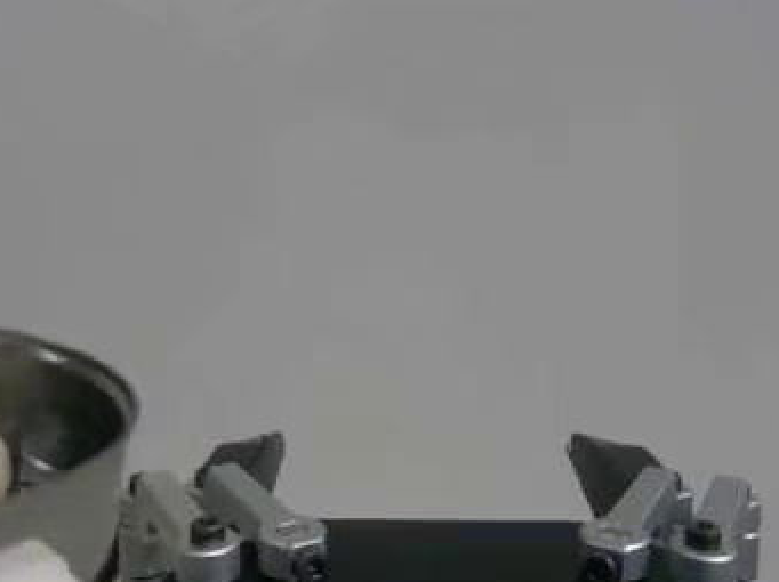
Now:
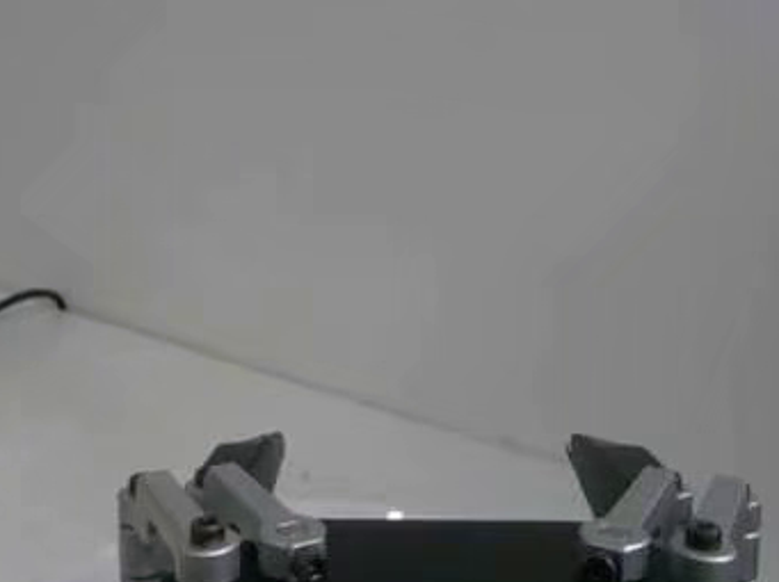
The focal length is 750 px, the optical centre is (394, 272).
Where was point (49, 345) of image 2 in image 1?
out of view
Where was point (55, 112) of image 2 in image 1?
[223, 392]
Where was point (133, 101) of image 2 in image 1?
[299, 390]
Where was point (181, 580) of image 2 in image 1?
on the gripper
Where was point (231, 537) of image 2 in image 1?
on the gripper
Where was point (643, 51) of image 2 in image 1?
out of view
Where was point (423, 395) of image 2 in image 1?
out of view
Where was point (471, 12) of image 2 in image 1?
[673, 334]
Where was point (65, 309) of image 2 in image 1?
out of view
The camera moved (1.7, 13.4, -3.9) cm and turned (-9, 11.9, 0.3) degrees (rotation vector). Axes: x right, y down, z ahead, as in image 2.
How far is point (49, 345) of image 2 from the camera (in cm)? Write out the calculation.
Same point in image 1: out of view, so can't triangulate
Estimated depth ≈ 55.5 cm
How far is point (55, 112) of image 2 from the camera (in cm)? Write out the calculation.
Same point in image 1: (223, 392)
Lens distortion: small
With the camera's turn undone = (223, 392) rotated by (9, -11.9, -0.3) degrees = (52, 278)
Parallax in y = 278 - 112 = 166 px
Pixels from centre = 278 - 272 = 6 px
Depth = (focal length × move down - pixels from centre × move ahead) / parallax = (750 × 13.4 - 6 × (-3.9)) / 166 = (10050 - (-23.4)) / 166 = 10073.4 / 166 = 60.7 cm
